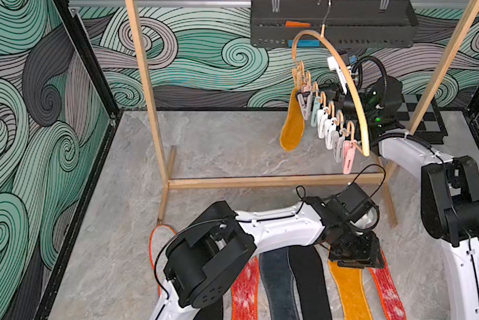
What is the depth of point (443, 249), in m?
0.65
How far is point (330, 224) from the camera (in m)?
0.66
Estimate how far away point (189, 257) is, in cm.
53.2
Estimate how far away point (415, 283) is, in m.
0.88
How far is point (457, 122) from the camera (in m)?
1.22
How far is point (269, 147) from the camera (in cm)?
114.0
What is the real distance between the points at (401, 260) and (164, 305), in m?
0.59
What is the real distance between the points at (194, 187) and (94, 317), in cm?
37.3
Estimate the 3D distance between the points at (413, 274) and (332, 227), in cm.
35.4
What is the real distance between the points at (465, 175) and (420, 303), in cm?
37.5
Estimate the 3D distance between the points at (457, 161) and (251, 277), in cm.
51.6
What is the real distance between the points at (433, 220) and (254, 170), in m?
0.56
